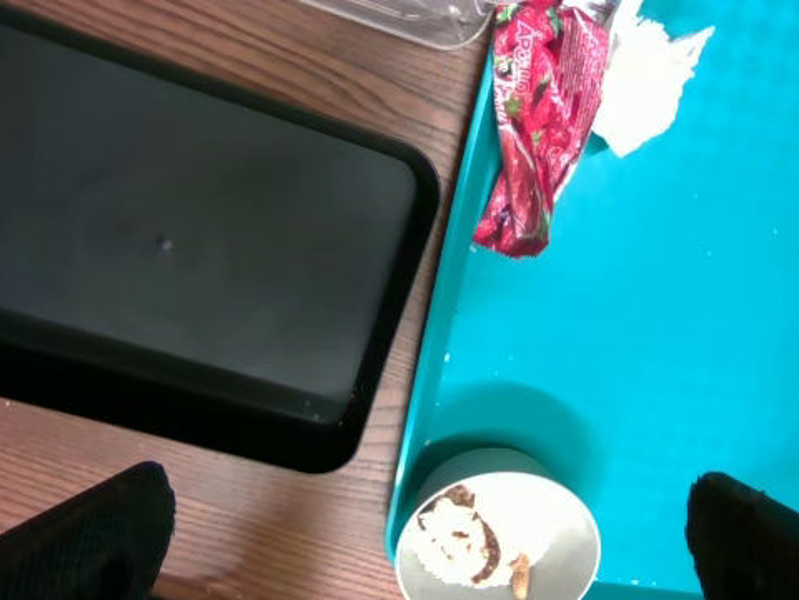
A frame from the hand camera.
### How far forward of the tool tip is the red wrapper, along the tool axis? A rough figure will do.
20 cm

### For alignment with the black tray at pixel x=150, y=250, what lateral step should the arm take? A rough figure will do.
16 cm left

### Left or right of the gripper: the white tissue?
Right

### does the gripper need to shift right to line up with the off-white bowl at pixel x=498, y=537
(yes/no)
Yes

